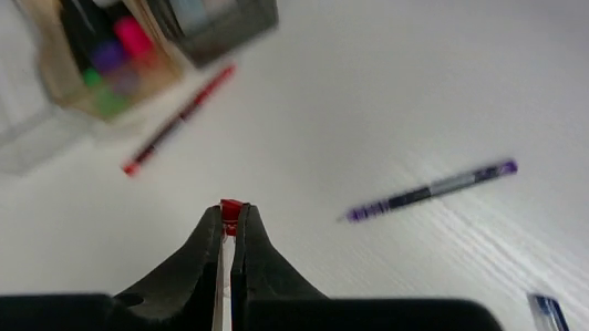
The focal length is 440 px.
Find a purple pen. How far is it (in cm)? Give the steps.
Pixel: (442, 187)
Edge pixels: (339, 220), (516, 165)
Size in pixels = √((516 − 339)² + (220 − 165)²) = 185 px
Physical size ≈ 12.1 cm
Depth = focal length × physical size ÷ size in pixels = 440 × 12.1 ÷ 185 = 28.8 cm
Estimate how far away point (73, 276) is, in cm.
32.1
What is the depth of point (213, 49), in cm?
30.9
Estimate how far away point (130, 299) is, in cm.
7.3
